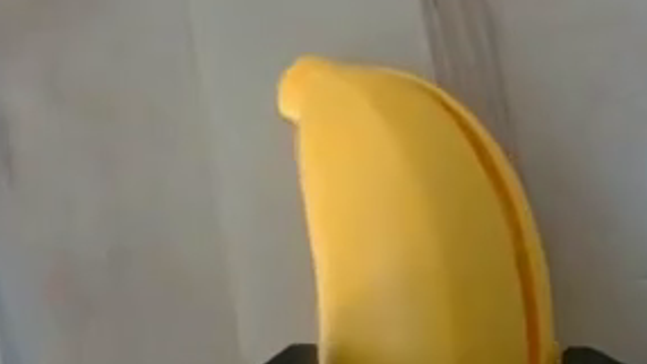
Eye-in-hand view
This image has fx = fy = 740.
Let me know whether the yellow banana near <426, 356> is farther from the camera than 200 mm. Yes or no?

No.

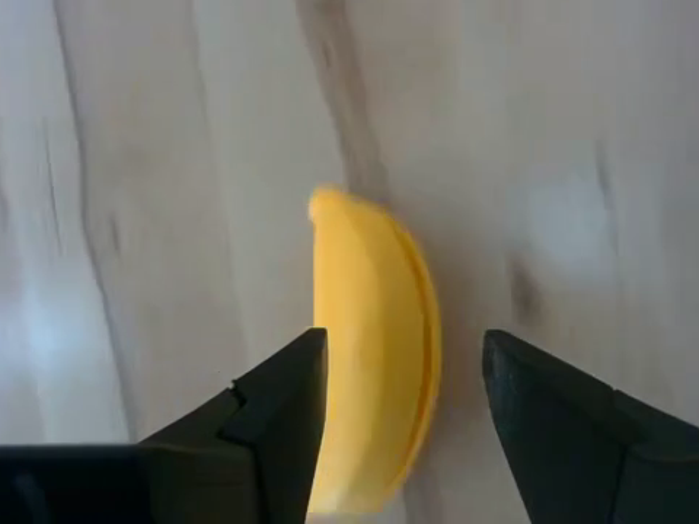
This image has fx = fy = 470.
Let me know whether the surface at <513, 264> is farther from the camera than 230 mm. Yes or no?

No.

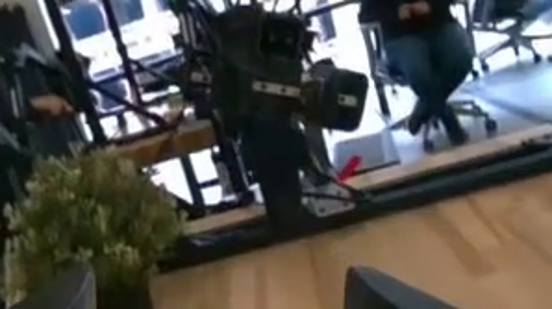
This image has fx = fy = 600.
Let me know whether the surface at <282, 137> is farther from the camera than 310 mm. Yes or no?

Yes.

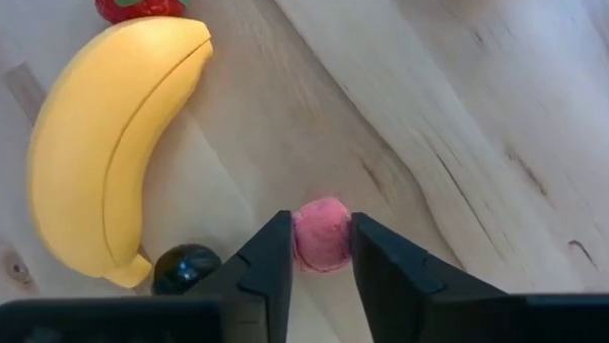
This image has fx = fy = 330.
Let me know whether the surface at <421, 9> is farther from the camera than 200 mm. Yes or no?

No.

